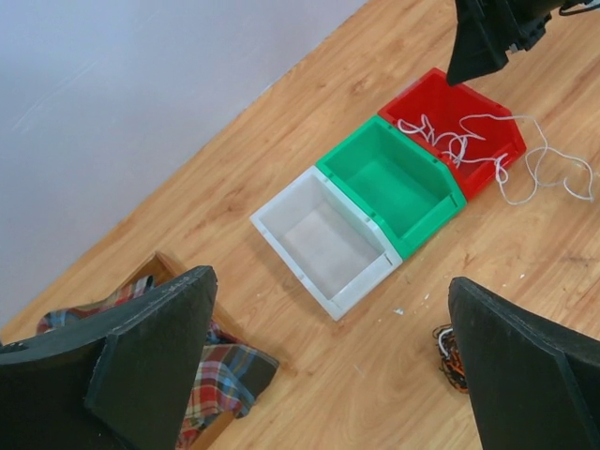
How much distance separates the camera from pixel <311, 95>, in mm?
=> About 756 mm from the camera.
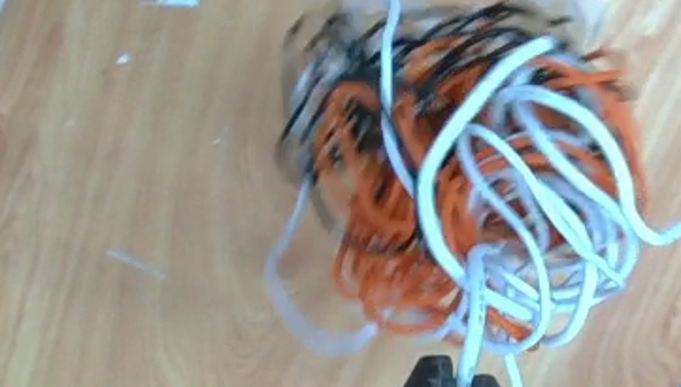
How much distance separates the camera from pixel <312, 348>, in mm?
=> About 308 mm from the camera.
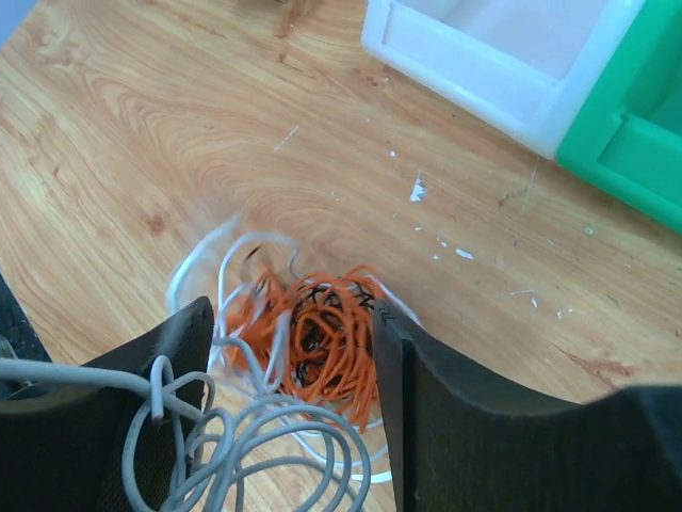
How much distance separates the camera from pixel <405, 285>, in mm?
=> About 230 mm from the camera.
